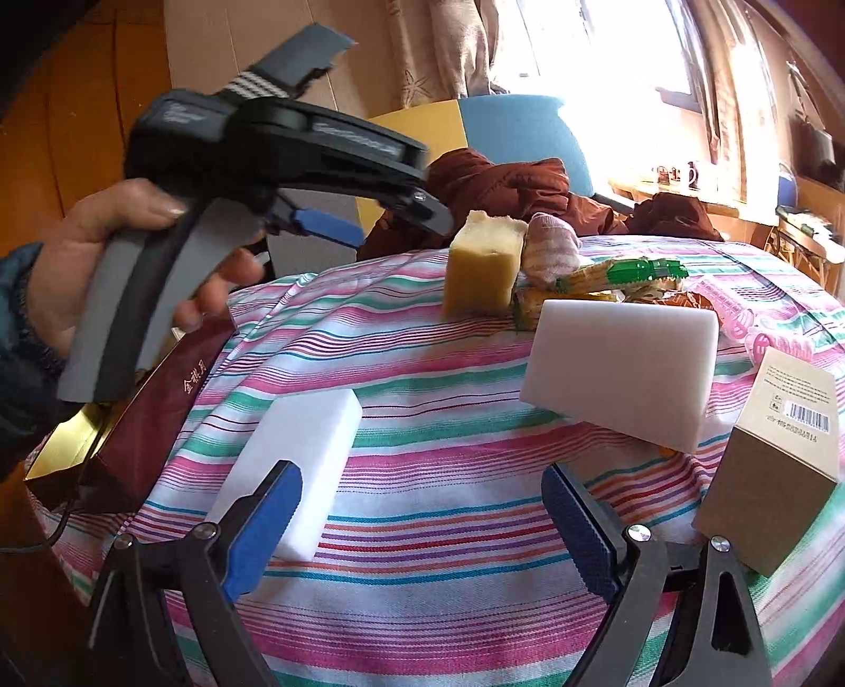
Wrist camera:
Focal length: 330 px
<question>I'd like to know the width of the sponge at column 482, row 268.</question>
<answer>0.055m.</answer>
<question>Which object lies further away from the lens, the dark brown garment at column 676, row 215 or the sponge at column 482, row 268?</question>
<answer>The dark brown garment.</answer>
